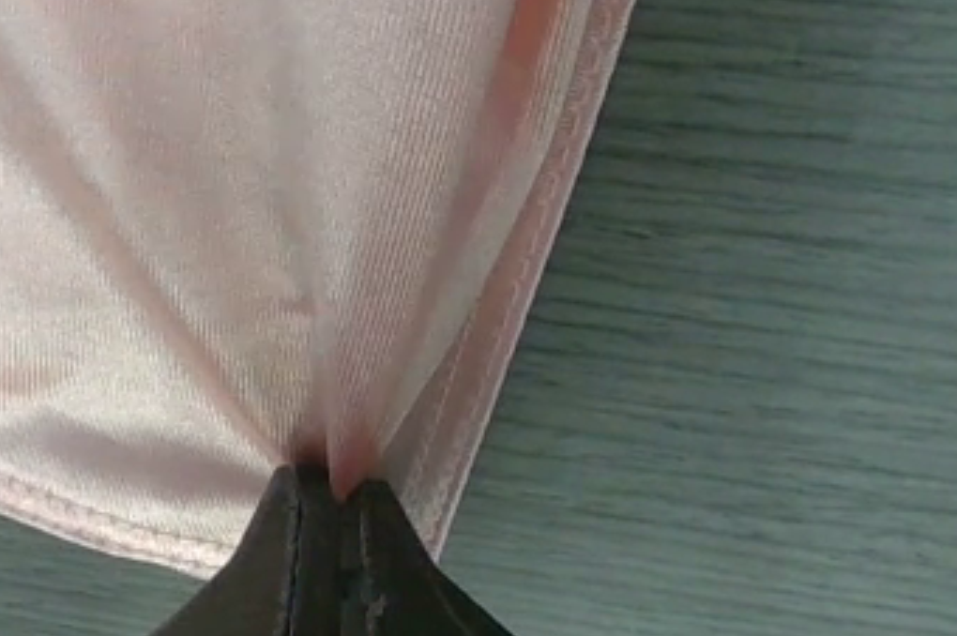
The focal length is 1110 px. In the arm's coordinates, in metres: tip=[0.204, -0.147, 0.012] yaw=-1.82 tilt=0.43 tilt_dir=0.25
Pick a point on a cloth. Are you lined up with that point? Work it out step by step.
Cloth: at (40, 105)
Spot straight below the gripper: (342, 489)
Offset right in the picture ≈ -0.039 m
Offset up in the picture ≈ 0.051 m
Picture right, in the arm's axes = (cos(yaw), sin(yaw)) = (cos(-1.82), sin(-1.82)) = (-0.247, -0.969)
Picture up, in the arm's axes = (-sin(yaw), cos(yaw)) = (0.969, -0.247)
Move = offset right × picture right + offset up × picture up = -0.039 × (-0.247, -0.969) + 0.051 × (0.969, -0.247) = (0.059, 0.025) m
New position = tip + move = (0.204, -0.147) + (0.059, 0.025) = (0.263, -0.122) m
Length of the move = √(0.059² + 0.025²) = 0.064 m
Lined up (within 0.02 m)? 0.064 ≥ 0.02, so no
